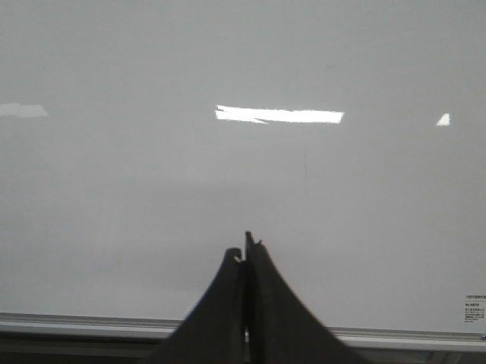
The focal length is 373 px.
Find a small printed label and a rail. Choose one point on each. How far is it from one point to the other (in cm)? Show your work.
Small printed label: at (474, 311), depth ≈ 37.8 cm
Rail: at (76, 323), depth ≈ 36.9 cm
Offset across the image ≈ 39.5 cm
Depth offset = 37.8 - 36.9 = 0.9 cm
Distance = √(offset across the image² + depth offset²) = √(39.5² + 0.9²) = 39.5 cm
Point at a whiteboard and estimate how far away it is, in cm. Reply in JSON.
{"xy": [151, 189], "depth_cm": 36.8}
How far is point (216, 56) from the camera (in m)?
0.356
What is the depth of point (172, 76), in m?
0.359
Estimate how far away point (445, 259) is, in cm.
37.3
